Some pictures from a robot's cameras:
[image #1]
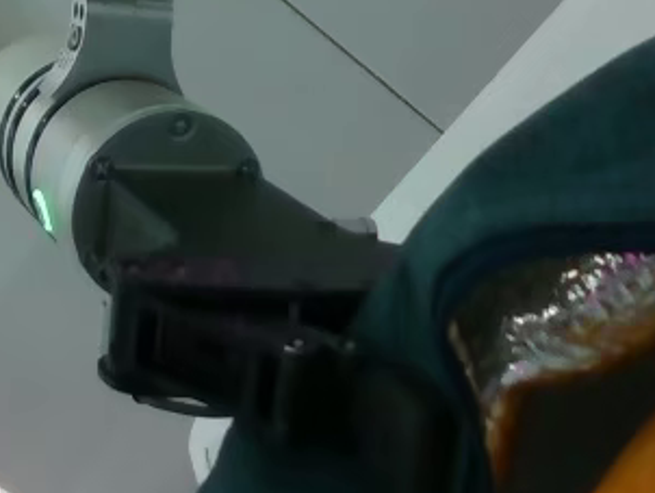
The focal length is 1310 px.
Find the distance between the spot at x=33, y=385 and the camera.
approximately 1.64 m
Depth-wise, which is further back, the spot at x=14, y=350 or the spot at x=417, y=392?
the spot at x=14, y=350
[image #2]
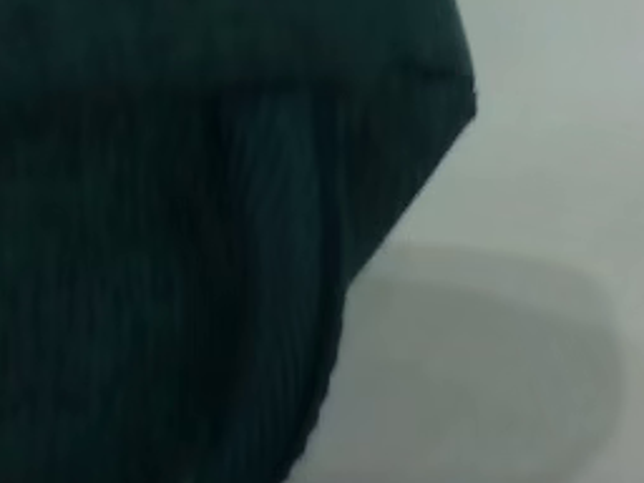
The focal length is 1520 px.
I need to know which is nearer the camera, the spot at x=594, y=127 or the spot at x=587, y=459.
the spot at x=587, y=459
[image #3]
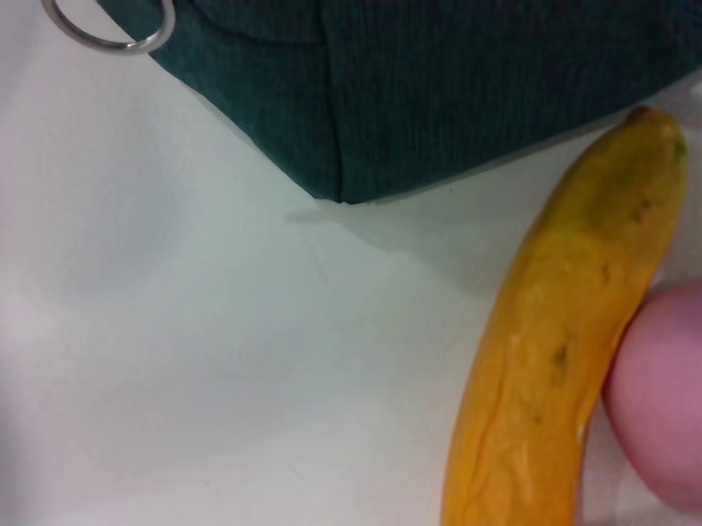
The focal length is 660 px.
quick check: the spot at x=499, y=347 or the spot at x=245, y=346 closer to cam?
the spot at x=499, y=347
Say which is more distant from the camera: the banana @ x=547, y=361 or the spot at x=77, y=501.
the spot at x=77, y=501
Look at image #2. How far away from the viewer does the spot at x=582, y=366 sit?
approximately 0.33 m
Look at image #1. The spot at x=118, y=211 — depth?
approximately 0.35 m
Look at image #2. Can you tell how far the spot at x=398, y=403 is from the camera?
approximately 0.33 m
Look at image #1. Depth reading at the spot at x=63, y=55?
approximately 0.41 m
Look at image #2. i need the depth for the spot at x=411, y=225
approximately 0.38 m
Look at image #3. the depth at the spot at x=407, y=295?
approximately 0.21 m
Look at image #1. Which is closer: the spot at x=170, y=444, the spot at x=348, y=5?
the spot at x=348, y=5
